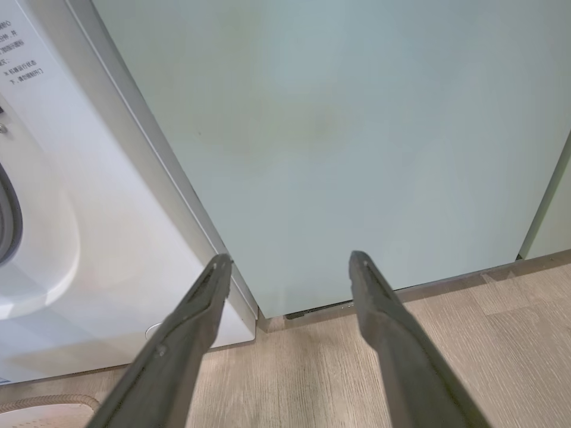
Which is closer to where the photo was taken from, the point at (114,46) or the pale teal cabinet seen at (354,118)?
point at (114,46)
